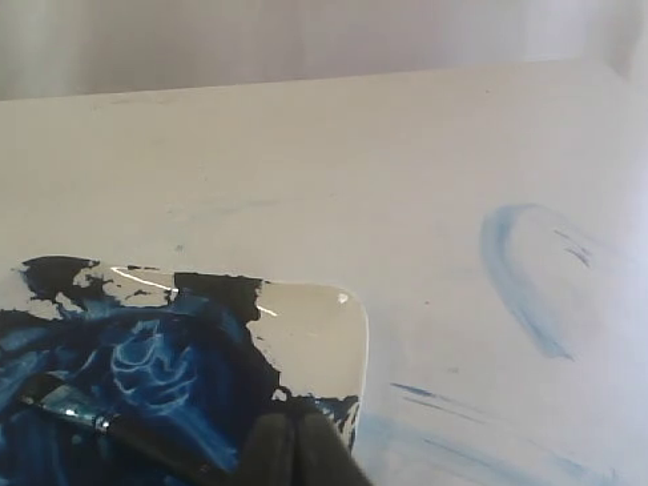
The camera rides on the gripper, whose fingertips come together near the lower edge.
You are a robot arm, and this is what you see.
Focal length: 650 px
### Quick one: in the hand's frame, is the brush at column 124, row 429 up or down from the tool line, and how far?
Down: 9.7 centimeters.

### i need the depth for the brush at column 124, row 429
Approximately 31.3 centimeters.

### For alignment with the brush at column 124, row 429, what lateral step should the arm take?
Left: 7.5 centimeters.

